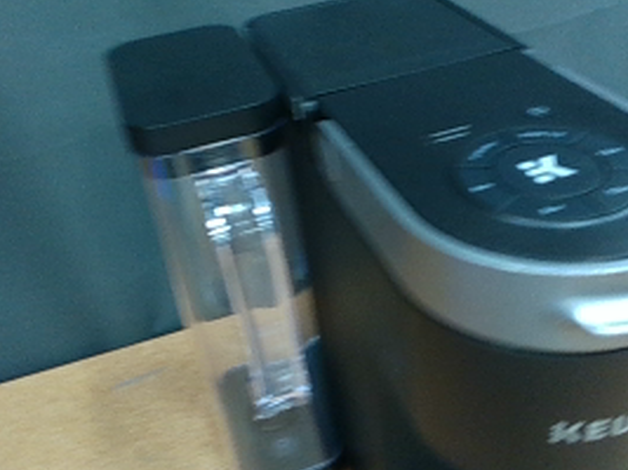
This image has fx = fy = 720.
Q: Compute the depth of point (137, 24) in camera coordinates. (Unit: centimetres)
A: 55.1
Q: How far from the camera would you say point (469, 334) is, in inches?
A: 9.6
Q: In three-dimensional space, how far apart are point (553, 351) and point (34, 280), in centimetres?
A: 49.5
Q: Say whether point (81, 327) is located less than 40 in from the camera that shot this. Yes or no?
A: yes
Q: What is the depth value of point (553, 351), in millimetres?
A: 232
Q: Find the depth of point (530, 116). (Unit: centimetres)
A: 29.4
